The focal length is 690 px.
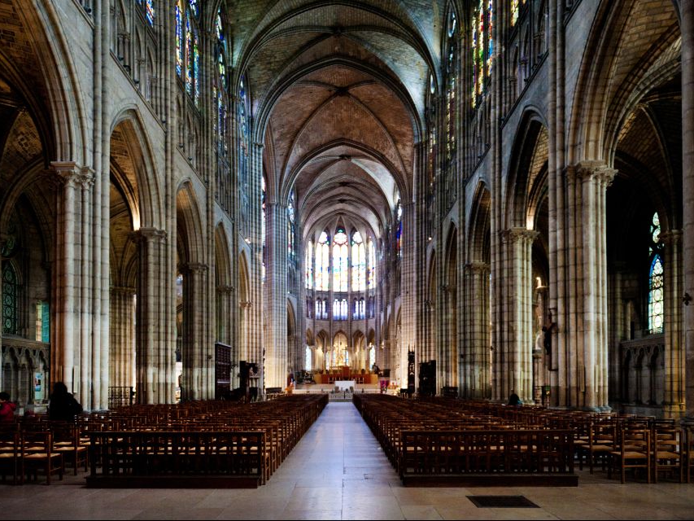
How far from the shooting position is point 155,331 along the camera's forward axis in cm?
2540

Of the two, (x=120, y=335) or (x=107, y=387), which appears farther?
(x=120, y=335)

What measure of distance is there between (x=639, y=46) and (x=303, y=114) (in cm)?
4238

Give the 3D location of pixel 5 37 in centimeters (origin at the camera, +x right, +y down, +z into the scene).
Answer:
(-797, -521, 1611)

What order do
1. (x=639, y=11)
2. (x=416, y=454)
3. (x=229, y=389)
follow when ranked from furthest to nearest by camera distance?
(x=229, y=389) → (x=639, y=11) → (x=416, y=454)

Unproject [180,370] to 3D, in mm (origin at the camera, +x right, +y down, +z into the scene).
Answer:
(-13362, 8832, 55336)

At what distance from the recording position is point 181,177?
28309 millimetres

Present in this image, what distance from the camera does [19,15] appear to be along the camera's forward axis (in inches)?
604

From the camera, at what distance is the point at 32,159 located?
1024 inches

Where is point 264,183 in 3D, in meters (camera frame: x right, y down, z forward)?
(-7.14, -6.62, 59.45)

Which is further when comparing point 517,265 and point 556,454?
point 517,265

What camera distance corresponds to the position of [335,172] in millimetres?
72127

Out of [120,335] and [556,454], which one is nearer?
[556,454]

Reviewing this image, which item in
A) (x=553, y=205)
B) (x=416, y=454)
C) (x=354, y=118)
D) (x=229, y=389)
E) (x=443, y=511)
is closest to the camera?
(x=443, y=511)

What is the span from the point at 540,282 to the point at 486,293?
9824 mm

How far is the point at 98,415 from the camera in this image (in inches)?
585

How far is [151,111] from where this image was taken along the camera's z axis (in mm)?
24106

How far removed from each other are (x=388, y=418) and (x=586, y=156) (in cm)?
888

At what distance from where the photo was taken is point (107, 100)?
18.3 meters

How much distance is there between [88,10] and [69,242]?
6135mm

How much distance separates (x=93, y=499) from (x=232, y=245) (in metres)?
32.3

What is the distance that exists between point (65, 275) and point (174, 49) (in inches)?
514

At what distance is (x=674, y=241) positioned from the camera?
89.8 feet
